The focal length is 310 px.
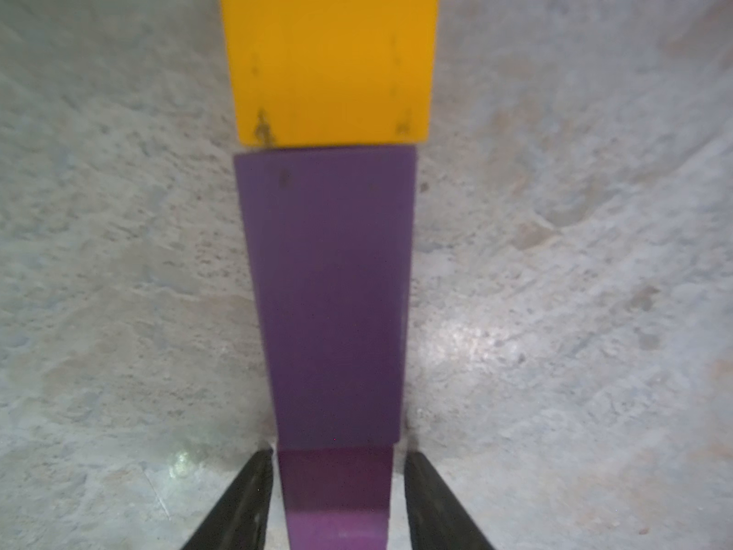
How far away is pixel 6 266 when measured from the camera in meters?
0.061

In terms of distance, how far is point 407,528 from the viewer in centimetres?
10.4

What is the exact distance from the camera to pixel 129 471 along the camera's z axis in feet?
0.280

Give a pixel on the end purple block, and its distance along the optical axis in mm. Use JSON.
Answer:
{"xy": [336, 494], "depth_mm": 77}

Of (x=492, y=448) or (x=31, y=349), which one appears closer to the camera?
(x=31, y=349)

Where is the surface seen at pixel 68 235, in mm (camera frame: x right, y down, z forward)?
(-64, -8, 61)

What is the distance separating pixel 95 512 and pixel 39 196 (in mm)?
97

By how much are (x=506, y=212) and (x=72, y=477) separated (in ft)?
0.460

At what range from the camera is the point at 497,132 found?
63 millimetres

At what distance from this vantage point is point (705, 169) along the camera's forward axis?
0.070 meters

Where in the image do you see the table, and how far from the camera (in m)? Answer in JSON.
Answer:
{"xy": [55, 238], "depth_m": 0.061}

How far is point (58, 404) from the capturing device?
0.075 meters

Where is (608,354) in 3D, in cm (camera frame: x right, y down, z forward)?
(6.2, 2.0, 8.5)

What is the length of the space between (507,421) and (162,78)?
112mm

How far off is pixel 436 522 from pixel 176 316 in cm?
7.2

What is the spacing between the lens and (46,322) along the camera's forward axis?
0.067 metres

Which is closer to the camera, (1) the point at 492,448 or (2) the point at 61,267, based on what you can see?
(2) the point at 61,267

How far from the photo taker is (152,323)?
0.228 feet

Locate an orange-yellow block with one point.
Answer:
(330,70)

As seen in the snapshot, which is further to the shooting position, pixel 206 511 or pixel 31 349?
pixel 206 511
